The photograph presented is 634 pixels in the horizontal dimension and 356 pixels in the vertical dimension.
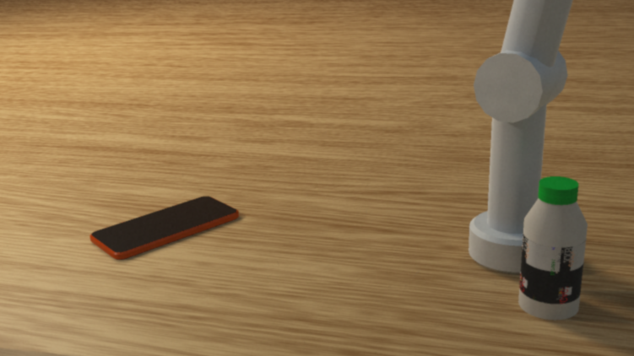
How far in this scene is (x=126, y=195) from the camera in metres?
0.89

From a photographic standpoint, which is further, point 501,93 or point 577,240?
point 501,93

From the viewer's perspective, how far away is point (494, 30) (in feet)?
6.21

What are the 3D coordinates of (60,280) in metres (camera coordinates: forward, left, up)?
(0.680, 0.250, -0.100)

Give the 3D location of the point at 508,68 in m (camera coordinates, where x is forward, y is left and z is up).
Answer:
(0.594, -0.161, 0.092)

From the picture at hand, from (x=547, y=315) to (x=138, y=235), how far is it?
42.2 centimetres

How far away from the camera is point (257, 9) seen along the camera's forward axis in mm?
2542

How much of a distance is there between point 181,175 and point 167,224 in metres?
0.18

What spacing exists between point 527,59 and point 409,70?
0.91 m

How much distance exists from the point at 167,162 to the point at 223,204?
0.694ft

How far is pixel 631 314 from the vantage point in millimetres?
582

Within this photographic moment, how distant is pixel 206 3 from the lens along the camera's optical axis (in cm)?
278.7

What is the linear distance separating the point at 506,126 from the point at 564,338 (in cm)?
18.7

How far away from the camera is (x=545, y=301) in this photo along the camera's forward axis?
0.57m

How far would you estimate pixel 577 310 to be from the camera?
1.926ft

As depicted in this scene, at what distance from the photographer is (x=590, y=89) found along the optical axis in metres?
1.27

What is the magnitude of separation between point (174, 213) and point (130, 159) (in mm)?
253

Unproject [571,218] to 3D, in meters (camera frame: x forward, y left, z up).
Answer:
(0.553, -0.200, -0.032)

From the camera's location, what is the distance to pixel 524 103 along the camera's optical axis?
59.5 cm
